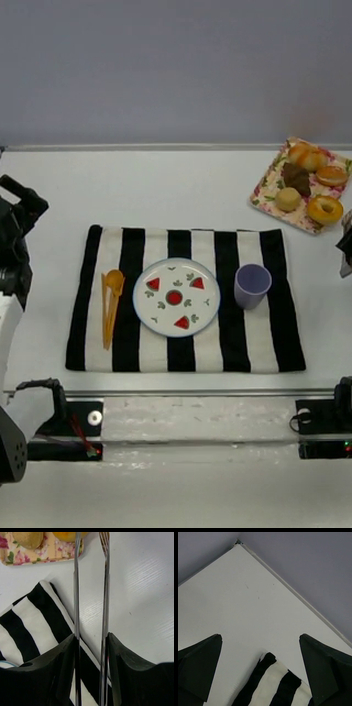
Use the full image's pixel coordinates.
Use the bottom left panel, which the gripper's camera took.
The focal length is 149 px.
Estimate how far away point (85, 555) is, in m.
0.304
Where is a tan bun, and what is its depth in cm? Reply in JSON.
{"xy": [29, 535], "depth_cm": 28.8}
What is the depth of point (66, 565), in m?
0.319
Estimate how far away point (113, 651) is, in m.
0.096
